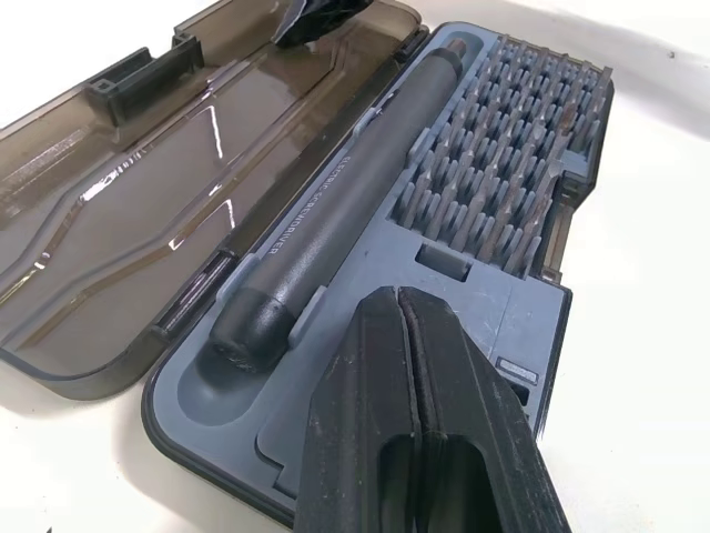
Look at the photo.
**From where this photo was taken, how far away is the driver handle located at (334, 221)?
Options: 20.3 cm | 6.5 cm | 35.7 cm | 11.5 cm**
11.5 cm

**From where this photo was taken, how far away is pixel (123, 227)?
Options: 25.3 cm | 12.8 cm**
12.8 cm

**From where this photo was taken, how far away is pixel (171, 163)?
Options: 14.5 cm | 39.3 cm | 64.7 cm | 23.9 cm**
14.5 cm

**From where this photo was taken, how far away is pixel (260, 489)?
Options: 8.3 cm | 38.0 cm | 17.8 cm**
8.3 cm

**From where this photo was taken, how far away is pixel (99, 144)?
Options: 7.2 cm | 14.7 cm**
14.7 cm

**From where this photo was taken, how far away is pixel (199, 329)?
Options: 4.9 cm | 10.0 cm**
10.0 cm

